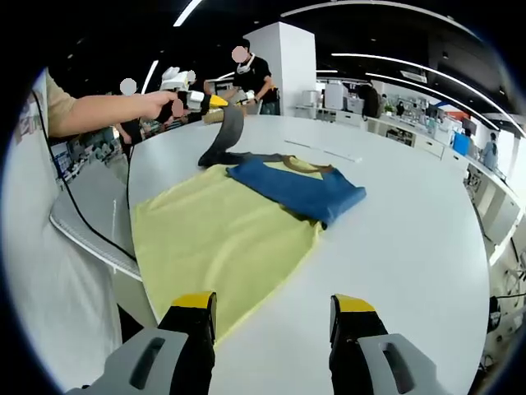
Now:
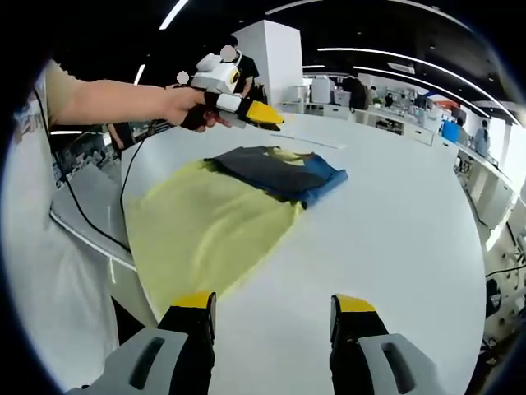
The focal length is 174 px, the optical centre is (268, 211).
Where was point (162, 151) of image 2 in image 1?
[172, 151]
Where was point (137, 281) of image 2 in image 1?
[143, 290]
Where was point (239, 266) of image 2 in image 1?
[255, 289]
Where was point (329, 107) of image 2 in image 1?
[342, 113]
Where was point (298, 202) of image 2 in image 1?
[318, 223]
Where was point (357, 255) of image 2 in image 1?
[374, 281]
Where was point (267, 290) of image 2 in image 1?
[285, 317]
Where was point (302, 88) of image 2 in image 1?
[315, 93]
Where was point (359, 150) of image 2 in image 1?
[375, 163]
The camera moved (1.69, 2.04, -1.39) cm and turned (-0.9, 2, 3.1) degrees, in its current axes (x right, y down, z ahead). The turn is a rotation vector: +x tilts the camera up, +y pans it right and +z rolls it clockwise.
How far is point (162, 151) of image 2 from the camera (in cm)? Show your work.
Same point in image 1: (172, 151)
Lens distortion: too large to triangulate
Estimated depth ≈ 68.9 cm
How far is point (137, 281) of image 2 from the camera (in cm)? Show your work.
Same point in image 1: (143, 290)
Lens distortion: too large to triangulate
Estimated depth ≈ 19.9 cm
